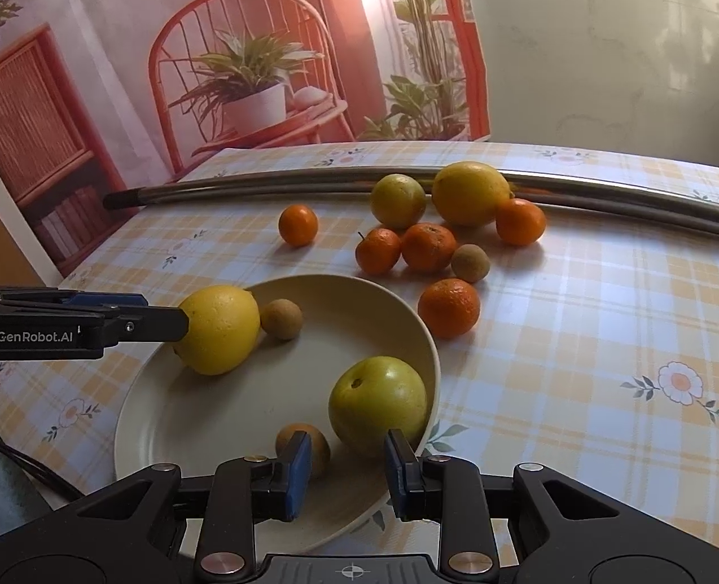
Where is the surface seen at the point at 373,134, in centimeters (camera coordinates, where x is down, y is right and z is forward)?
(-39.7, 3.6, 101.1)

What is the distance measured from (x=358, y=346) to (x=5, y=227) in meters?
1.188

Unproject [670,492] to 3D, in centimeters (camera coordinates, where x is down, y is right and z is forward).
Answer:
(8.8, 14.9, 14.1)

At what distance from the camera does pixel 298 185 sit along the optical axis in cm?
44.7

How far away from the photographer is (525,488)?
2.96 inches

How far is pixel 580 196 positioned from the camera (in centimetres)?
31.4

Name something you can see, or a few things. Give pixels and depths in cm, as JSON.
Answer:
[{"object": "cream plate", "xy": [423, 342], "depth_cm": 22.0}, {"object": "tangerines", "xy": [428, 248], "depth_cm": 28.9}]

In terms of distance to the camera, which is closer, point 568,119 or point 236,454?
point 236,454

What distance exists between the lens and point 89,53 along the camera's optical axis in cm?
55.8

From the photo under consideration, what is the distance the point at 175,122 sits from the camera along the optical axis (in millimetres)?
729

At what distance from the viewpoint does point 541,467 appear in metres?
0.083

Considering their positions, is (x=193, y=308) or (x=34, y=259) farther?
(x=34, y=259)

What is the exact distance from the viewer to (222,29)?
689mm

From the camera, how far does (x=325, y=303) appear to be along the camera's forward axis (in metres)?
0.281

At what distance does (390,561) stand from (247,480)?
0.132 ft

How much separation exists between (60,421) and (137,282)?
178 millimetres

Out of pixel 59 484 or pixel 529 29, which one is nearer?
pixel 59 484

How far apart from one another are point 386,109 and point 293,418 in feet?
3.080
